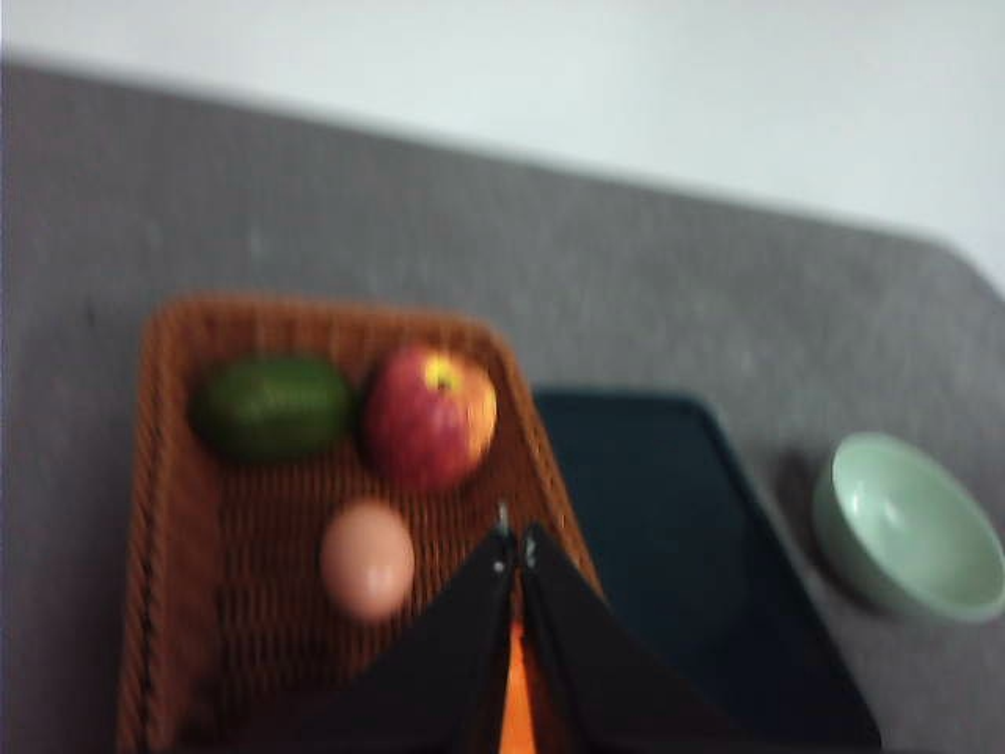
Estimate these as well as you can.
Operator: I need the width of the egg @ (368, 558). Report lengths in millimetres. Roughly is fine. Digits only.
Robot: 42
Operator: i need the depth for the green fruit @ (272, 407)
Report lengths in millimetres. Roughly is fine. Digits only.
Robot: 344
Operator: Could you tell me how long the egg @ (368, 558) is in the real world in millimetres? Roughly is fine. Digits only.
Robot: 62
Operator: How far does the green fruit @ (272, 407) sit from the red apple @ (429, 415) in millimetres? Roughly is fine. Digits only.
Robot: 75
